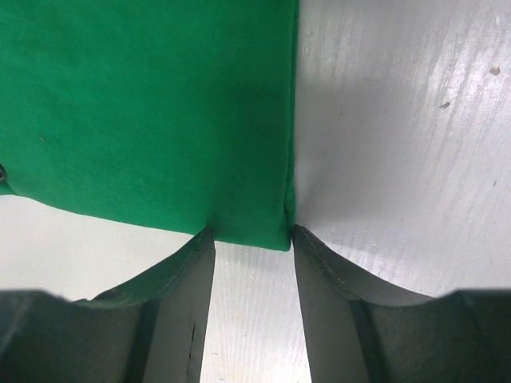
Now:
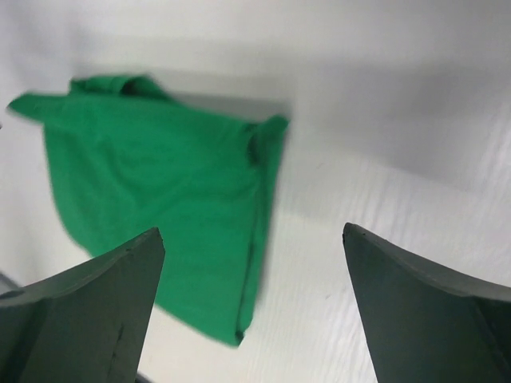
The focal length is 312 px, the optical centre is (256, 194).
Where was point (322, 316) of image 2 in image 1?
[427, 152]
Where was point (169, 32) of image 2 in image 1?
out of view
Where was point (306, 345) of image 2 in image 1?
[382, 227]
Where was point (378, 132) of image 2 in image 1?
out of view
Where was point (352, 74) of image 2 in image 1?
out of view
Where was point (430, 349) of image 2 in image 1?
on the gripper
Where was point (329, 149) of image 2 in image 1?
out of view
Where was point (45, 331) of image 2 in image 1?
on the gripper
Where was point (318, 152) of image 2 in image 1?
out of view
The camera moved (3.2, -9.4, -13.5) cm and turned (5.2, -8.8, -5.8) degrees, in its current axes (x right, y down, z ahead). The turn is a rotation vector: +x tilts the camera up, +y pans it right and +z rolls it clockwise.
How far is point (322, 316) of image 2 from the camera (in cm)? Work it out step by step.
Same point in image 1: (427, 152)
Lens distortion: small
Without the rotation = (427, 152) rotated by (-5.2, 8.8, 5.8) degrees = (497, 199)
Parallax in x = 497 - 322 = 175 px
Pixels from centre = 497 - 256 = 241 px
Depth = (focal length * move right - pixels from centre * move ahead) / parallax = (312 * 3.2 - 241 * (-13.5)) / 175 = (998.4 - (-3253.5)) / 175 = 4251.9 / 175 = 24.3 cm
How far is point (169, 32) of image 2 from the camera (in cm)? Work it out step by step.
Same point in image 1: out of view, so can't triangulate
Estimated depth: about 24.3 cm
